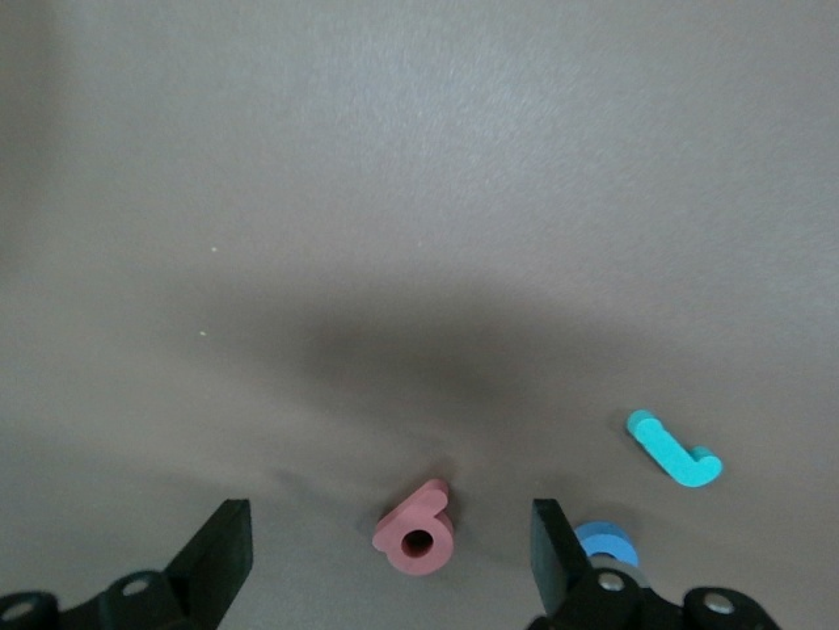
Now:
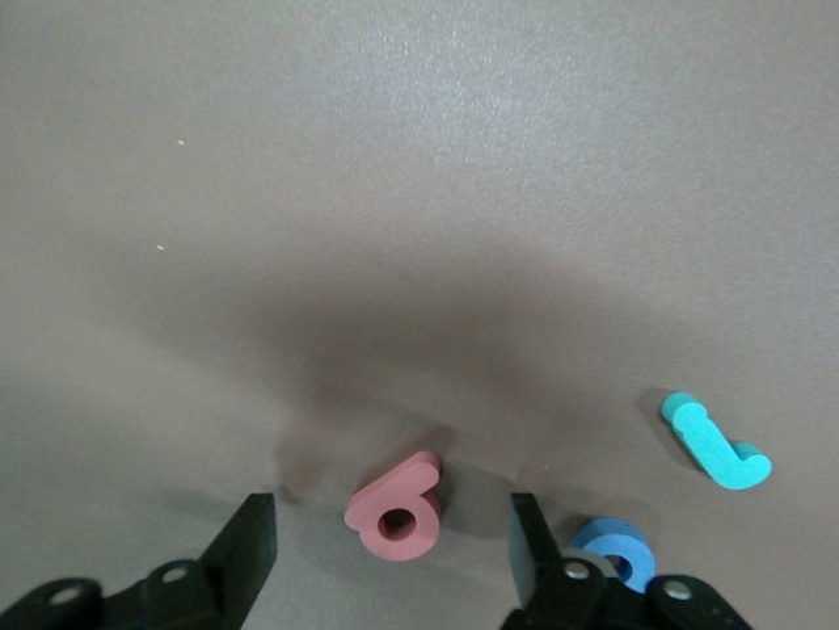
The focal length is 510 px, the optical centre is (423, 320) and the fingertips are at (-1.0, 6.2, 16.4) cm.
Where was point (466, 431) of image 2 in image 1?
[467, 457]
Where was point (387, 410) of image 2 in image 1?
[400, 446]
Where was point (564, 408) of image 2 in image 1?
[548, 430]
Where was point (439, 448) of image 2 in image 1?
[447, 475]
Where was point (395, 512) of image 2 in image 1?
[414, 533]
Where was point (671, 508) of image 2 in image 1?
[645, 508]
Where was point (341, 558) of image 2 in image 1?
[372, 577]
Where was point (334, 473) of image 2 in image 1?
[361, 504]
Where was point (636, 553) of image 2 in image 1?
[620, 549]
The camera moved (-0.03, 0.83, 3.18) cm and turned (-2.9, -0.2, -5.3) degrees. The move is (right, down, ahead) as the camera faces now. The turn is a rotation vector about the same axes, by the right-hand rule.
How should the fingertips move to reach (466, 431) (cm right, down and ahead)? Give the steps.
Match in image 1: (467, 457)
Lens distortion: small
With the camera's turn undone = (467, 457) rotated by (2.9, 0.2, 5.3) degrees = (457, 433)
Disparity in x = 457 - 466 = -9 px, too small to triangulate
Depth ~ 14.8 cm
Right of the camera = (x - centre x) * depth / focal length = (466 - 423) * 14.8 / 510 = 1.2 cm
Down from the camera = (y - centre y) * depth / focal length = (431 - 320) * 14.8 / 510 = 3.2 cm
Offset = (right, down, depth) - fingertips = (1.2, 3.2, 14.8) - (-1.0, 6.2, 16.4) = (2.2, -3.0, -1.6) cm
Would closing now pinch that exact spot? no
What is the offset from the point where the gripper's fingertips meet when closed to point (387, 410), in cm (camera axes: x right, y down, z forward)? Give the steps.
Match in image 1: (400, 446)
Lens distortion: small
With the camera's turn undone = (400, 446) rotated by (2.9, 0.2, 5.3) degrees = (392, 416)
Disparity in y = 416 - 410 = 6 px, too small to triangulate
Depth ~ 14.8 cm
Right of the camera = (x - centre x) * depth / focal length = (387 - 423) * 14.8 / 510 = -1.0 cm
Down from the camera = (y - centre y) * depth / focal length = (410 - 320) * 14.8 / 510 = 2.6 cm
Offset = (right, down, depth) - fingertips = (-1.0, 2.6, 14.8) - (-1.0, 6.2, 16.4) = (0.0, -3.6, -1.6) cm
Would closing now pinch that exact spot? no
